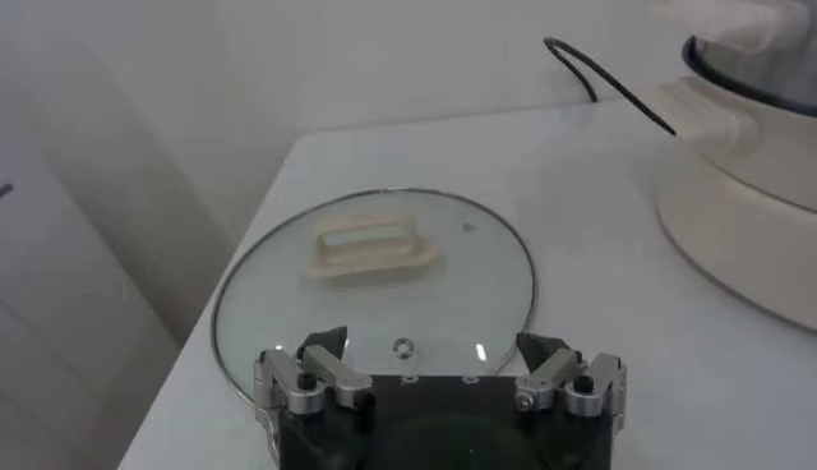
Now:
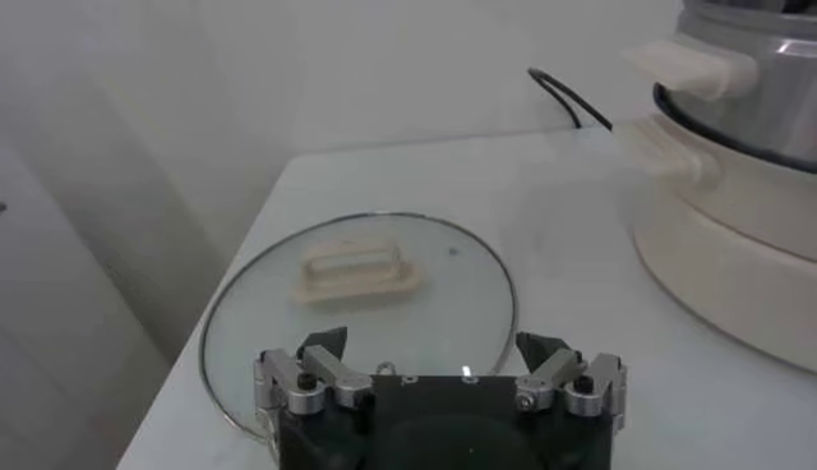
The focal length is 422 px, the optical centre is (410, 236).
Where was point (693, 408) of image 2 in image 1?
[726, 382]
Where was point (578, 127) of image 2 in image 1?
[595, 100]
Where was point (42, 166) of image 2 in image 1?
[47, 148]
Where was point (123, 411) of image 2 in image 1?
[135, 393]
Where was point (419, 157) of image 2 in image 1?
[430, 134]
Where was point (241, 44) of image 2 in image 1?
[246, 17]
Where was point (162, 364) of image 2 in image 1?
[173, 347]
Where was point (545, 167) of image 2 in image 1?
[561, 142]
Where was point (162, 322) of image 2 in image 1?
[172, 306]
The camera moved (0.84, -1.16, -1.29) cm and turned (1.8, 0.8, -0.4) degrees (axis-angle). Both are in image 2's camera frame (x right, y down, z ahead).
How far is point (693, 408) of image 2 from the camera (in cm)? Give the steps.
Same point in image 1: (726, 382)
Lens distortion: small
Without the rotation = (726, 382) rotated by (-1.8, -0.8, 0.4) degrees = (719, 398)
Parallax in x = 719 - 693 = 26 px
Pixels from centre = 719 - 410 = 309 px
Depth = (focal length × move right - pixels from centre × move ahead) / parallax = (422 × 0.84 - 309 × (-1.29)) / 26 = (354.48 - (-398.61)) / 26 = 753.09 / 26 = 29.0 cm
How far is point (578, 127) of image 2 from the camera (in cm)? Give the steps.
Same point in image 1: (595, 100)
Lens distortion: small
Without the rotation = (595, 100) rotated by (-1.8, -0.8, 0.4) degrees = (587, 117)
Parallax in y = 117 - 127 = -10 px
Pixels from centre = 117 - 236 = -119 px
Depth = (focal length × move down - pixels from centre × move ahead) / parallax = (422 × (-1.16) - (-119) × (-1.29)) / (-10) = (-489.52 - 153.51) / (-10) = -643.03 / (-10) = 64.3 cm
